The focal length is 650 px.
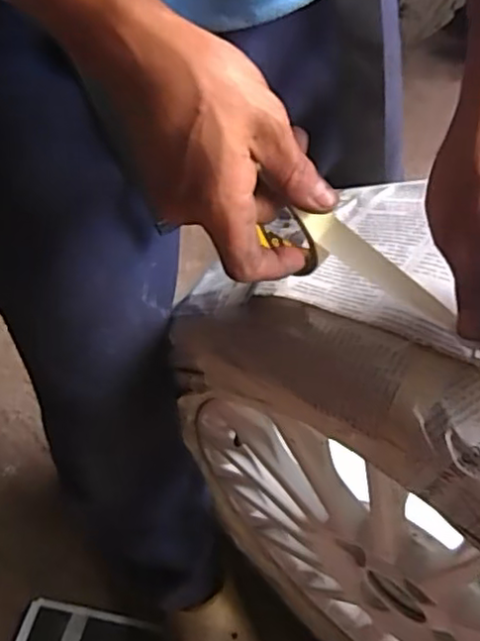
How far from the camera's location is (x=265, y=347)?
391 millimetres

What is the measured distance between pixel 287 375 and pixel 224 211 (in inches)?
5.33

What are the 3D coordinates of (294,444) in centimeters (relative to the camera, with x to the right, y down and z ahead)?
(3.9, 8.8, 47.4)

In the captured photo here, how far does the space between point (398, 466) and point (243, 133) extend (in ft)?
0.620

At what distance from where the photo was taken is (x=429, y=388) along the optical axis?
32.5 cm

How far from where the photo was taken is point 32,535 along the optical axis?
3.102 feet

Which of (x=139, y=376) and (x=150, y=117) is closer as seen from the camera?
(x=150, y=117)

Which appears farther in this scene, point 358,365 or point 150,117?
point 358,365

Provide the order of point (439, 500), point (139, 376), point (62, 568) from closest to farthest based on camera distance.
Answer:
1. point (439, 500)
2. point (139, 376)
3. point (62, 568)

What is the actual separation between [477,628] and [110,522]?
0.994ft

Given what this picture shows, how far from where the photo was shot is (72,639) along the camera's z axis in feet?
2.755

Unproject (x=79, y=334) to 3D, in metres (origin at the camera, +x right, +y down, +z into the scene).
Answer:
(-0.112, 0.009, 0.451)

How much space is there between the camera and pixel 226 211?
0.273 meters

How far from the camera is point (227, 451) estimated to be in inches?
24.09

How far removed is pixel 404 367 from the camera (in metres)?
0.334

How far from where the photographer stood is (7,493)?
989mm

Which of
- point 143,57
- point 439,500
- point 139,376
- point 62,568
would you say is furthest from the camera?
point 62,568

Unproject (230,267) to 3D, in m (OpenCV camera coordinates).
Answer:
(-0.005, -0.025, 0.295)

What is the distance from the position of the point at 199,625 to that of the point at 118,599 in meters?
0.140

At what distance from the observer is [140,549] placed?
64.8 cm

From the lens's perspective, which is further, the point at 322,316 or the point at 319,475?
the point at 319,475

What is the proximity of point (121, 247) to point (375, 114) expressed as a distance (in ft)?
0.684

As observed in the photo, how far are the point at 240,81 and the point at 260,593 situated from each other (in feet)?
2.337
